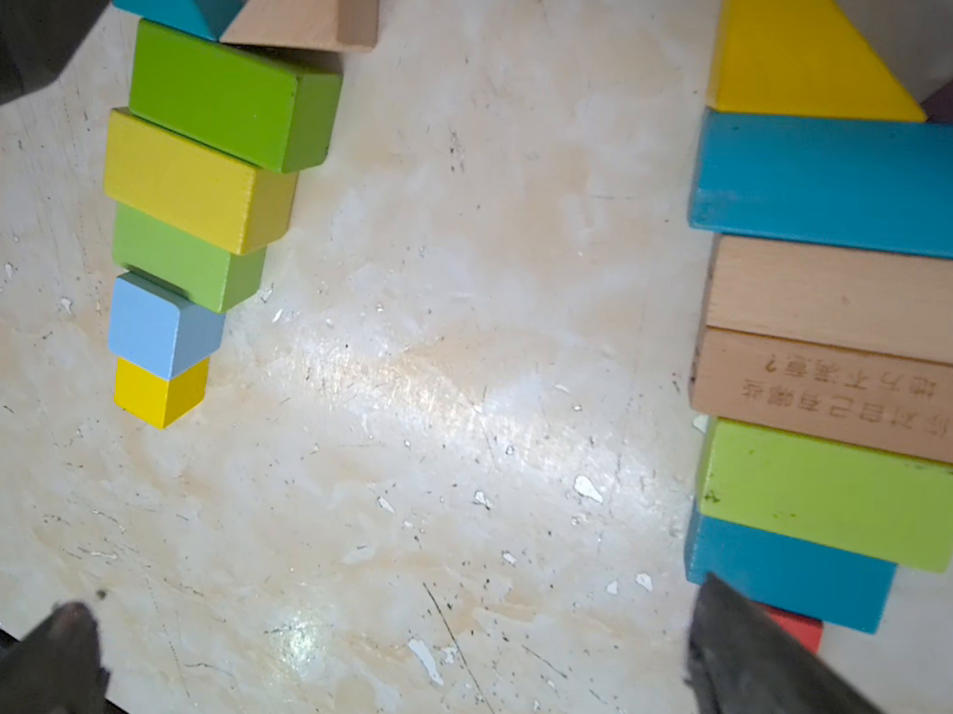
Operator: What's the move from fingertips to the yellow cube near (200,190), per gripper axis?
Robot: 6.7 centimetres left, 2.2 centimetres up, 13.3 centimetres forward
